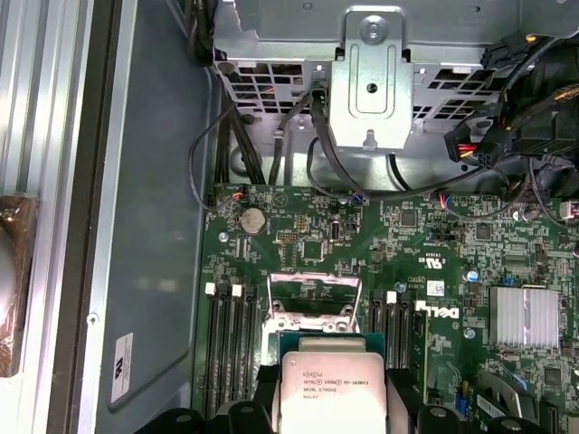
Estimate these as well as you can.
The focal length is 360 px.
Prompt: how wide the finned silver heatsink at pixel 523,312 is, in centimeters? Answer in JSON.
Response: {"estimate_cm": 5.0}

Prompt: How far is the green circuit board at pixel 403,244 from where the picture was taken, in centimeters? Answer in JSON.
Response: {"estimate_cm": 28.1}

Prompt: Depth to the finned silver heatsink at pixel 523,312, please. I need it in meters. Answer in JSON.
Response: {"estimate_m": 0.264}

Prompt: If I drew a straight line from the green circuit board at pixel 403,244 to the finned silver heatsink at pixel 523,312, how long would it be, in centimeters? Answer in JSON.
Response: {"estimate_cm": 10.0}

